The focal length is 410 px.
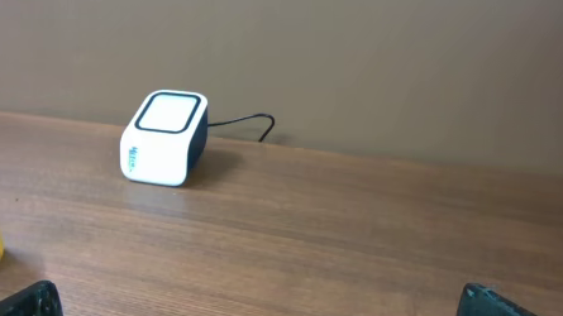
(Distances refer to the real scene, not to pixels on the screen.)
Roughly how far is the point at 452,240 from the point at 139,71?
0.514m

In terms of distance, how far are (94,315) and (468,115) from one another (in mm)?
537

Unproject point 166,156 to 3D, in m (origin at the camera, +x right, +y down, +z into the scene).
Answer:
(-0.142, -0.002, 0.499)

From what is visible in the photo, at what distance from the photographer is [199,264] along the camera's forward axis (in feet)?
1.267

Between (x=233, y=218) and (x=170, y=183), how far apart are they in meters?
0.108

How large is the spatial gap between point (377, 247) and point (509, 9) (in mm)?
359

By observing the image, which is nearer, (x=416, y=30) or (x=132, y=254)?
(x=132, y=254)

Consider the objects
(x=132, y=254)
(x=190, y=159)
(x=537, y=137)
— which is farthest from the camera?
(x=537, y=137)

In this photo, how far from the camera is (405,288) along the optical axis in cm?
37.8

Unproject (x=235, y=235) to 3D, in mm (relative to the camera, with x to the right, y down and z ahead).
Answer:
(-48, 82, 432)

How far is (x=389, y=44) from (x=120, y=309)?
1.539 ft

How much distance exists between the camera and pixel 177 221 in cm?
44.8

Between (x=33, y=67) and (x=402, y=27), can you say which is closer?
(x=402, y=27)

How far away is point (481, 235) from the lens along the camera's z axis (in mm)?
464

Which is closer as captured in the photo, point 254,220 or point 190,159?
point 254,220

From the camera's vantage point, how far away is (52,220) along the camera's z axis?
43.2 centimetres

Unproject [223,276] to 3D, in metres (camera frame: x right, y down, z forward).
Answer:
(-0.054, 0.108, 0.374)

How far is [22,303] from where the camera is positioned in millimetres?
79

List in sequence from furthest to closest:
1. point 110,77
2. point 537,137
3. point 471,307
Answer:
point 110,77 > point 537,137 > point 471,307

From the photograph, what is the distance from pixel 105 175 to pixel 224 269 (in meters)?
0.244

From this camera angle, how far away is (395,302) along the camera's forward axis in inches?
14.25

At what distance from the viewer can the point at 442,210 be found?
506mm

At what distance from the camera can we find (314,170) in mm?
582
